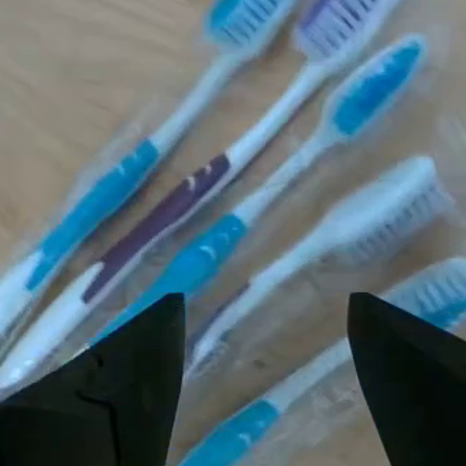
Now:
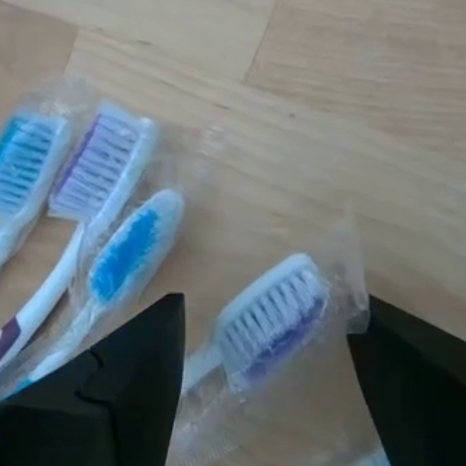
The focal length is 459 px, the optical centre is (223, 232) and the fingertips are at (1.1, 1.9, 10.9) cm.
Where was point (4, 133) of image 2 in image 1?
out of view
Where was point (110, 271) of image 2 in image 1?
[355, 104]
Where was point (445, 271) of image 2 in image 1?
out of view
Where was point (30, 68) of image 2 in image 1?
out of view
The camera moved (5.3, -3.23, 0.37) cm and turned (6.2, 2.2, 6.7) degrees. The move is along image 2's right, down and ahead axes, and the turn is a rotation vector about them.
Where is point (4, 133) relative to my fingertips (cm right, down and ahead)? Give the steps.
In image 1: out of view, so can't triangulate
Depth by eye ≈ 12.0 cm
Right of the camera = (x - centre x) × depth / focal length = (4 - 223) × 12.0 / 459 = -5.7 cm
Down from the camera = (y - centre y) × depth / focal length = (133 - 232) × 12.0 / 459 = -2.6 cm
Offset = (right, down, depth) - fingertips = (-5.7, -2.6, 12.0) - (1.1, 1.9, 10.9) = (-6.8, -4.5, 1.1) cm
Would the fingertips close on that exact spot? no
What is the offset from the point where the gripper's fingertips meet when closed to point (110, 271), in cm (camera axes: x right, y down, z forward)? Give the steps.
In image 1: (355, 104)
Lens distortion: small
Without the rotation = (355, 104) rotated by (-6.2, -2.2, -6.7) degrees = (321, 144)
Parallax in x = 321 - 110 = 211 px
Pixels from centre = 321 - 223 = 98 px
Depth = (focal length × move right - pixels from centre × move ahead) / parallax = (459 × 5.3 - 98 × 0.37) / 211 = (2432.7 - 36.26) / 211 = 2396.44 / 211 = 11.4 cm
Right of the camera = (x - centre x) × depth / focal length = (110 - 223) × 11.4 / 459 = -2.8 cm
Down from the camera = (y - centre y) × depth / focal length = (271 - 232) × 11.4 / 459 = 1.0 cm
Offset = (right, down, depth) - fingertips = (-2.8, 1.0, 11.4) - (1.1, 1.9, 10.9) = (-3.9, -0.9, 0.5) cm
Would the fingertips close on that exact spot? maybe
